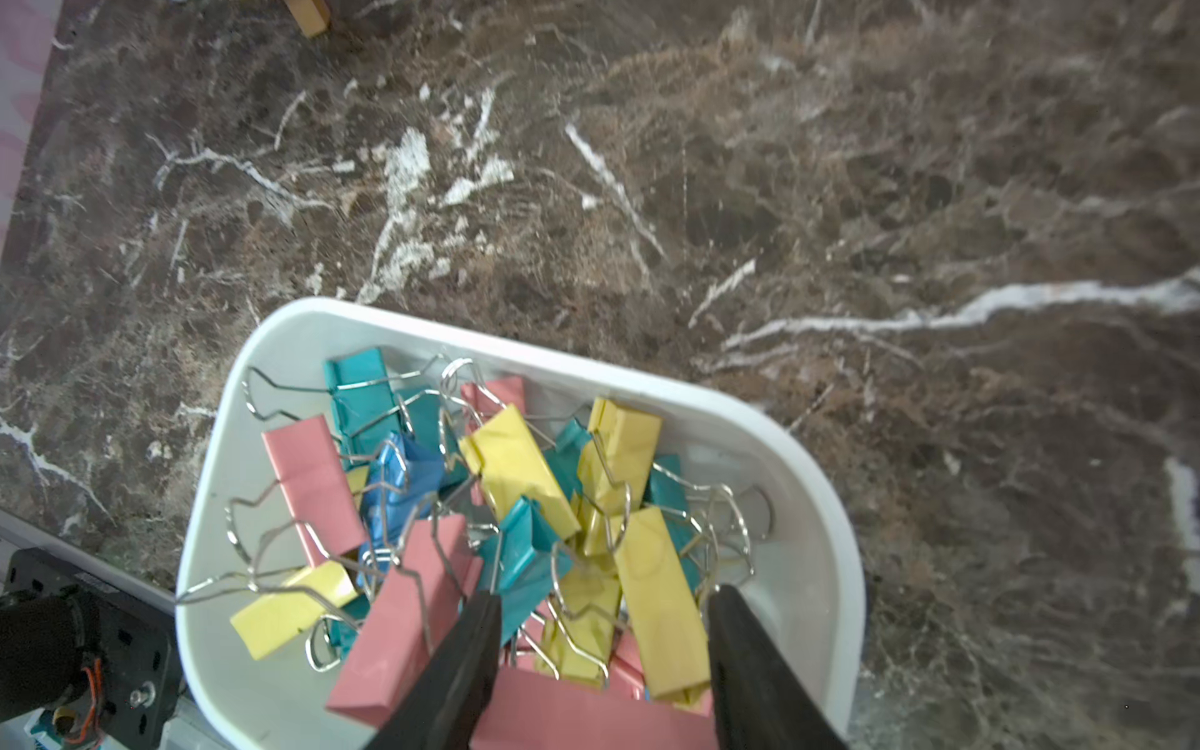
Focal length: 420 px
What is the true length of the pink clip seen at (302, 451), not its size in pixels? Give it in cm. 5.0 cm
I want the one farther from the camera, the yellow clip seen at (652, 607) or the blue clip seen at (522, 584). The blue clip
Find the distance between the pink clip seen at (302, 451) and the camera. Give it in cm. 15.5 cm
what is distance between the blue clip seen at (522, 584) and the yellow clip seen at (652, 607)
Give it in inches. 1.8 in
